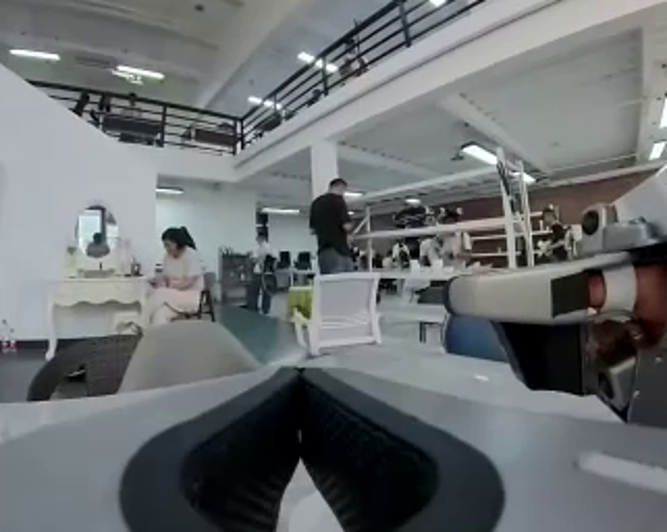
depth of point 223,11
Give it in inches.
Somewhere near 192.2 inches.
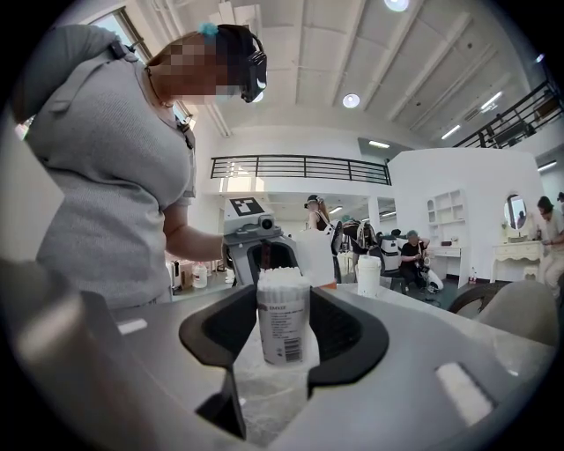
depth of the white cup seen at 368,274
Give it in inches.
Somewhere near 16.6 inches.
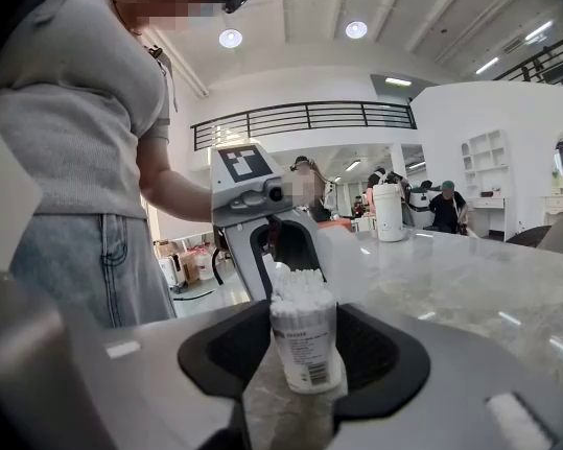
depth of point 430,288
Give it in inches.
Somewhere near 6.2 inches.
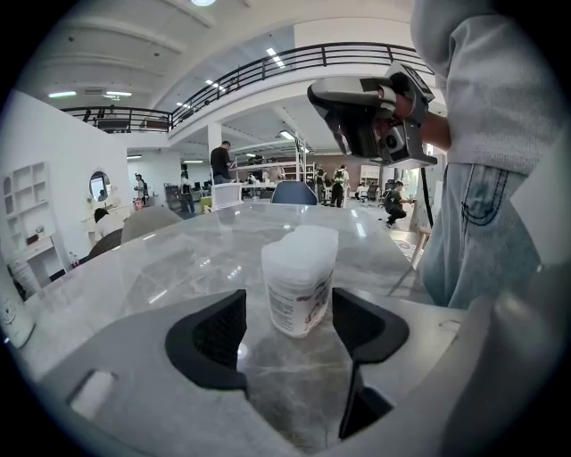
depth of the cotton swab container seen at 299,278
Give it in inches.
Somewhere near 3.1 inches.
